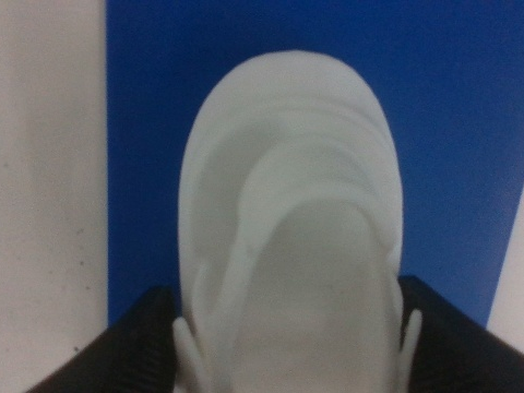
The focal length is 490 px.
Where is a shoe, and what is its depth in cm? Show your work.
Location: (287, 326)
Endpoints: (179, 221), (400, 222)
Size in pixels = √((400 − 179)² + (222 − 221)²) = 221 px
True size ≈ 5.8 cm
Depth = focal length × true size ÷ size in pixels = 490 × 5.8 ÷ 221 = 12.9 cm
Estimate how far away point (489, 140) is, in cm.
12.9
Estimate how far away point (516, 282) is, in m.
0.147
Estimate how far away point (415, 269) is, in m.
0.139
